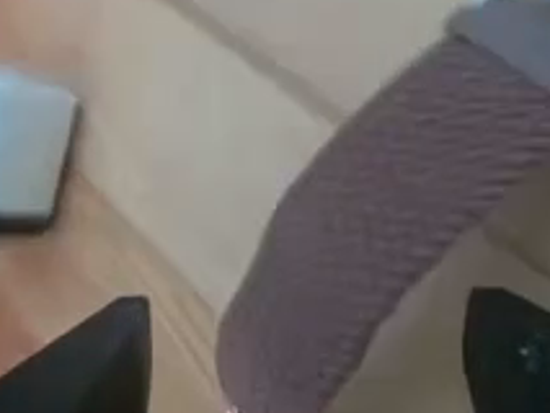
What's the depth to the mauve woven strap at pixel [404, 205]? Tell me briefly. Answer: Its depth is about 4.4 inches.
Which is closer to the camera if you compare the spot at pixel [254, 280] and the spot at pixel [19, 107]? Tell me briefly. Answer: The spot at pixel [254, 280] is the nearer one.
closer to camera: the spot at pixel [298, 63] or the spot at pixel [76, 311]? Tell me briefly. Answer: The spot at pixel [298, 63] is nearer.
